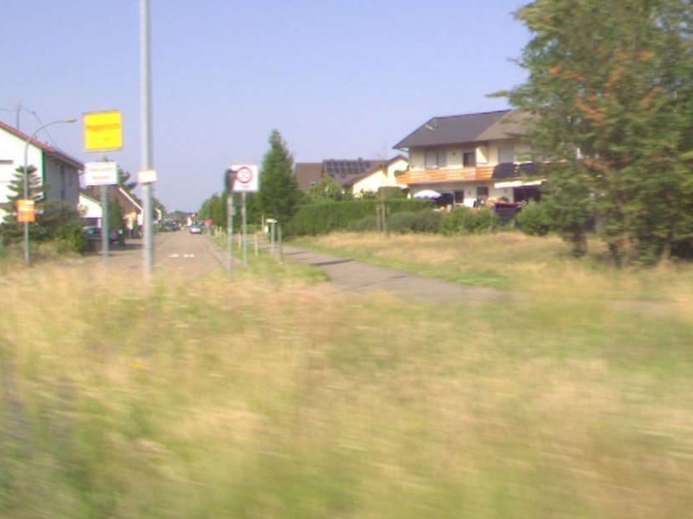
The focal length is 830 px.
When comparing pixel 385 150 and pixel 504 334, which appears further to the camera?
pixel 385 150

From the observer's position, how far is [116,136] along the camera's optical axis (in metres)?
15.0

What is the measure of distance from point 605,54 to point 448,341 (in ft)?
34.6

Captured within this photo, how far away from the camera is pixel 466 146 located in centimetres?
6280

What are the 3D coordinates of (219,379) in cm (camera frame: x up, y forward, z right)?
(-82, 631, -87)

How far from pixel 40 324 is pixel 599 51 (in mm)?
12931

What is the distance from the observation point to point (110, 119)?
1504 cm

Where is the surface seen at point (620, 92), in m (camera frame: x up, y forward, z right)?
(3.77, 18.46, 6.37)

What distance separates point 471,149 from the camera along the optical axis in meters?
62.5

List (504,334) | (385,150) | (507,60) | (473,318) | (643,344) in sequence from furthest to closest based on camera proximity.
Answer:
(385,150)
(507,60)
(473,318)
(504,334)
(643,344)

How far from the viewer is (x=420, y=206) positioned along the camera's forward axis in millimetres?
56218

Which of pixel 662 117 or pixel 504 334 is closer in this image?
pixel 504 334

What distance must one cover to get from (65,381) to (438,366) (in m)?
2.76

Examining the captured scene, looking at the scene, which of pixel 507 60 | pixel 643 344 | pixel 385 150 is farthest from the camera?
pixel 385 150

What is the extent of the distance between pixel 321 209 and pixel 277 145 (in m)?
32.0

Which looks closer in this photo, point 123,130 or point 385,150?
point 123,130

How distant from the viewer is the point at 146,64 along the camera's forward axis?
1444 centimetres

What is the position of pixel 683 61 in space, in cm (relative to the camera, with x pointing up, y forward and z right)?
(430, 1743, 752)

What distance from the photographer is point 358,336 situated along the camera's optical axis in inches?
319

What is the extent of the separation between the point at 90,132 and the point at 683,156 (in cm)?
1116

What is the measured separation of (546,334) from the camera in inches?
342

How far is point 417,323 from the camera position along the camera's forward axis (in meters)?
10.0

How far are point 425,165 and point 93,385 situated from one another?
61542 mm
